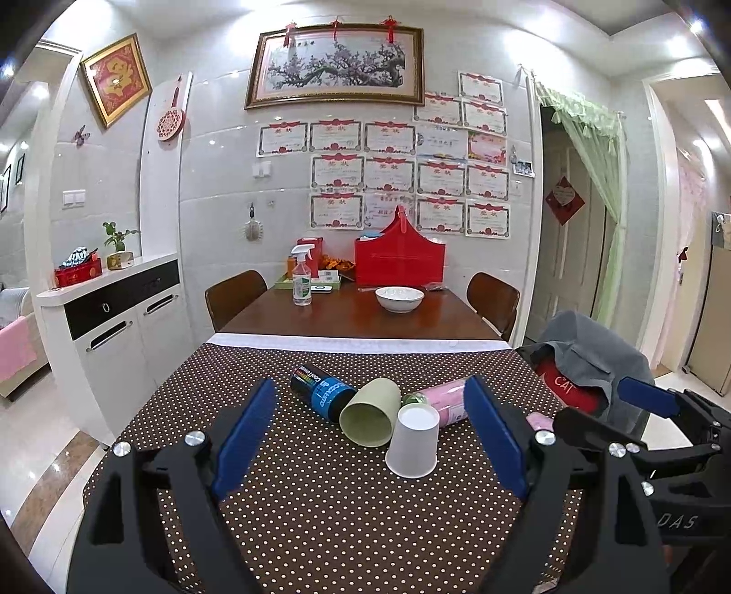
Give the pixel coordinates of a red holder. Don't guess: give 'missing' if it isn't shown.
[399, 255]

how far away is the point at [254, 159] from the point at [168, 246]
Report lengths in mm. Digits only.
756

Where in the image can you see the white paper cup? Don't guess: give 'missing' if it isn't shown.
[412, 440]

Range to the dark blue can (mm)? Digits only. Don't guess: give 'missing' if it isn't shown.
428

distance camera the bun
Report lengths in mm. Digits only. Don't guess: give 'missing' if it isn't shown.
missing

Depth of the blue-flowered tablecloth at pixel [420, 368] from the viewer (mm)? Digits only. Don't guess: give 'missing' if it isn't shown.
missing

